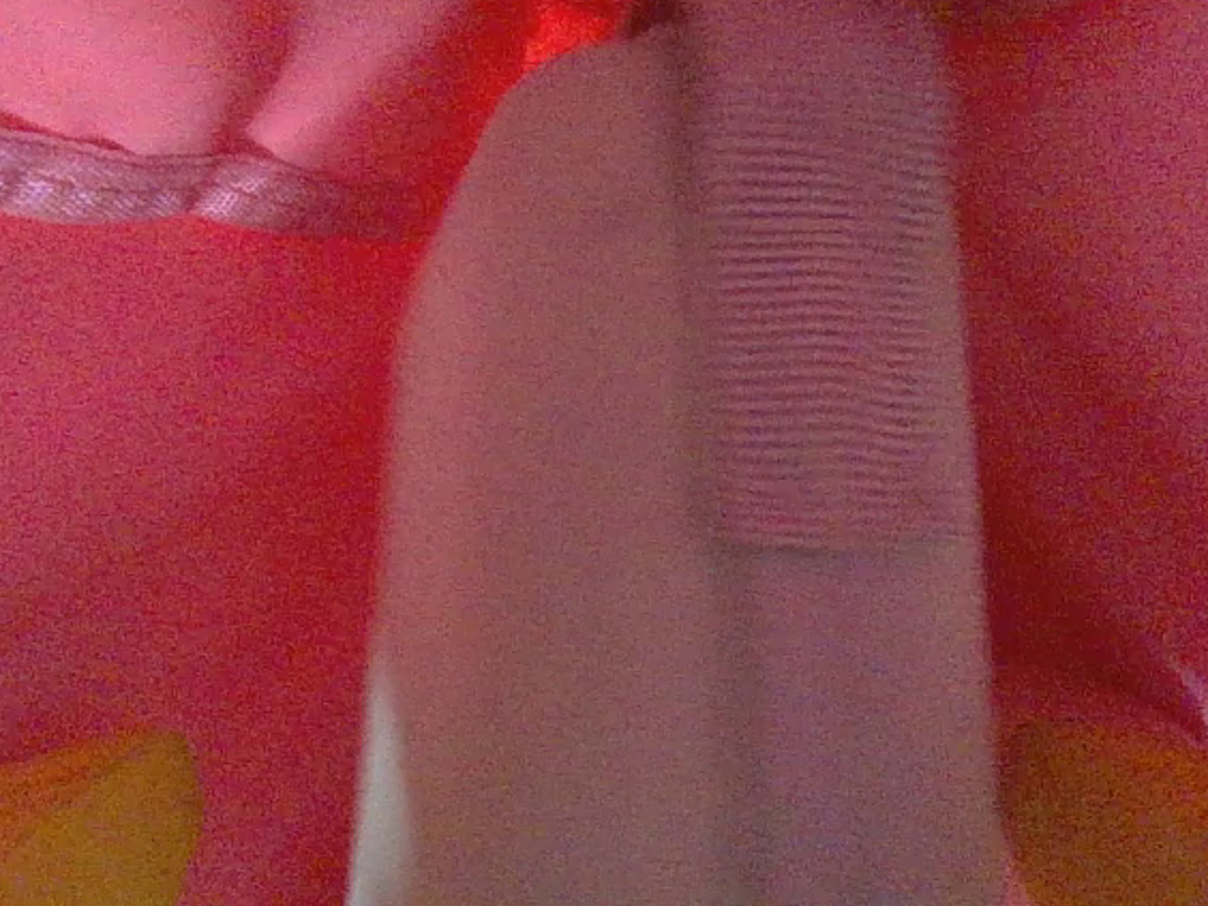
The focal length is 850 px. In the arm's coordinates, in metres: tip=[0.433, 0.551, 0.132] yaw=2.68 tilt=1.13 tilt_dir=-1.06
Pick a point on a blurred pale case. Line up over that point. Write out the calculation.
Blurred pale case: pixel (667, 577)
Going straight down, the gripper lands at: (598, 768)
Offset right in the image ≈ 0.020 m
Offset up in the image ≈ 0.022 m
Image right, in the arm's axes = (cos(yaw), sin(yaw)) = (cos(2.68), sin(2.68)) = (-0.895, 0.445)
Image up, in the arm's axes = (-sin(yaw), cos(yaw)) = (-0.445, -0.895)
Move = offset right × image right + offset up × image up = 0.020 × (-0.895, 0.445) + 0.022 × (-0.445, -0.895) = (-0.028, -0.011) m
Goal = tip + move = (0.433, 0.551) + (-0.028, -0.011) = (0.405, 0.540) m
Distance to move = √((-0.028)² + (-0.011)²) = 0.030 m
Lined up before the move (within 0.02 m)? 0.030 ≥ 0.02, so no
